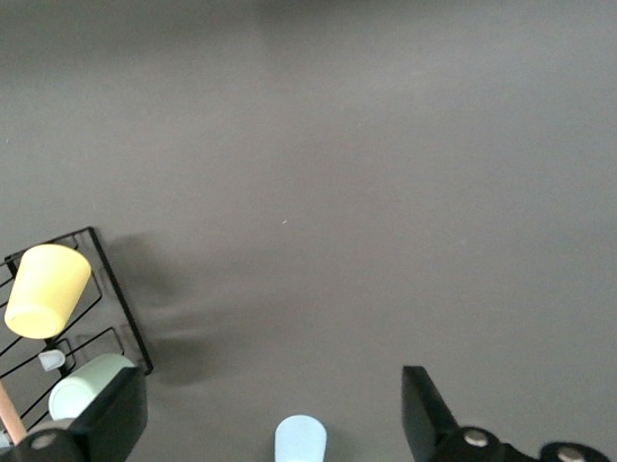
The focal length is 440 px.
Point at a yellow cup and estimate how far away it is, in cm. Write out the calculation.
Pixel: (54, 272)
Opposite edges: (32, 337), (62, 246)
Size in pixels = sqrt((62 - 32)^2 + (337 - 246)^2) = 96 px
Physical size: about 10.3 cm
Distance from the camera = focal length * physical size / size in pixels = 440 * 10.3 / 96 = 47.2 cm
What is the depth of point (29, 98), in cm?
55.1
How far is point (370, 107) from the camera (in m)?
0.532
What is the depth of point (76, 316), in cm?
62.0
